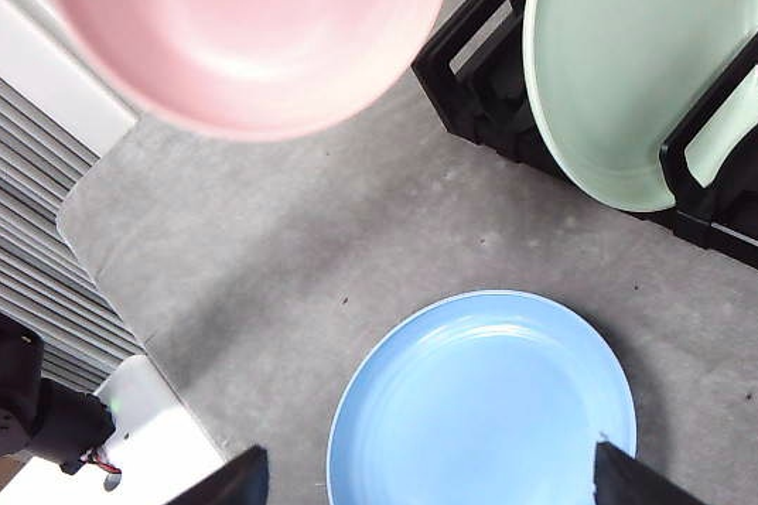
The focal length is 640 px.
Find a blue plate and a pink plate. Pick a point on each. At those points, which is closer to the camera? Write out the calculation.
Blue plate: pixel (475, 413), depth ≈ 40.7 cm
Pink plate: pixel (234, 55), depth ≈ 30.8 cm
Depths: 30.8 < 40.7
Closer to the camera: pink plate
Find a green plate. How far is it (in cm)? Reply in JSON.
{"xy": [622, 48], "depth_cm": 37.7}
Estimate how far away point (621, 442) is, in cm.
35.3
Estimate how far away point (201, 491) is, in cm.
10.1
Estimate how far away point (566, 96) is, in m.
0.363
